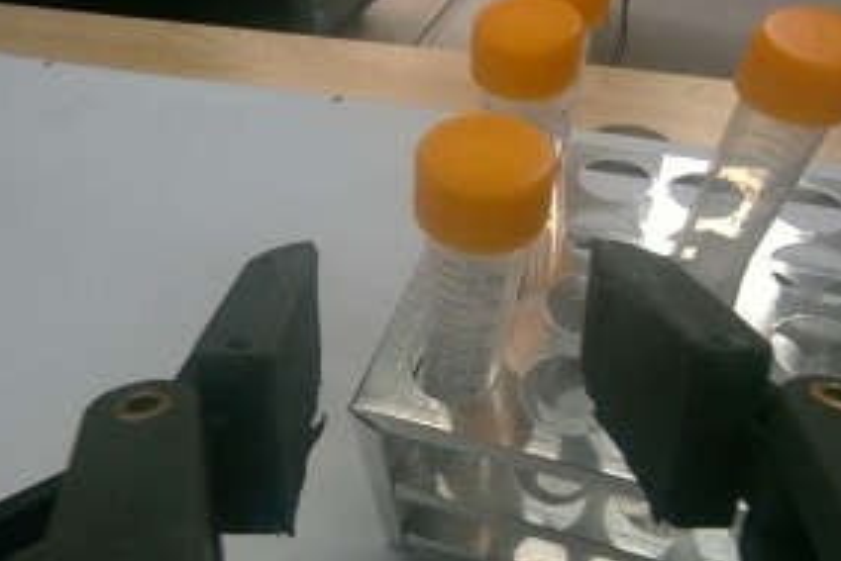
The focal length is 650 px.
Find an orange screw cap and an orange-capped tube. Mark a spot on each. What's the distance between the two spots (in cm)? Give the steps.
Orange screw cap: at (527, 28), depth ≈ 11.9 cm
Orange-capped tube: at (482, 155), depth ≈ 9.3 cm
Gap in the image plane ≈ 3.2 cm
Depth gap = 11.9 − 9.3 = 2.6 cm
Straight-line distance = √(gap in the image plane² + depth gap²) = √(3.2² + 2.6²) = 4.1 cm
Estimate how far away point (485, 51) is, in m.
0.121
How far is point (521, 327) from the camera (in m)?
0.140
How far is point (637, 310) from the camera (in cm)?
8.7
